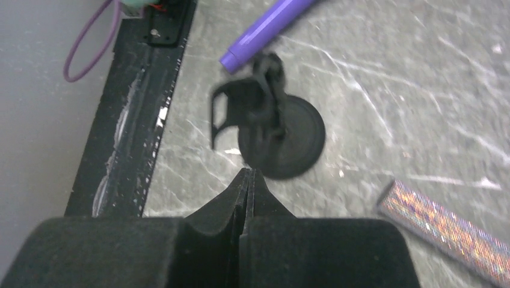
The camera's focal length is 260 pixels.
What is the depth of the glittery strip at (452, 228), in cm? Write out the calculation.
Actual size ~ 3.8 cm
Opposite edges: (440, 249), (460, 217)
Apparent size = sqrt((460 - 440)**2 + (249 - 217)**2) = 38 px
Depth = focal length * actual size / apparent size = 260 * 3.8 / 38 = 26.0 cm
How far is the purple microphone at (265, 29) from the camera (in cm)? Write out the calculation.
Actual size ~ 3.2 cm
Opposite edges: (257, 20), (273, 38)
Apparent size = sqrt((273 - 257)**2 + (38 - 20)**2) = 24 px
Depth = focal length * actual size / apparent size = 260 * 3.2 / 24 = 34.7 cm
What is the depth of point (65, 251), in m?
0.031
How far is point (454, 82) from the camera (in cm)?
33.2
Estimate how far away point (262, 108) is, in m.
0.167
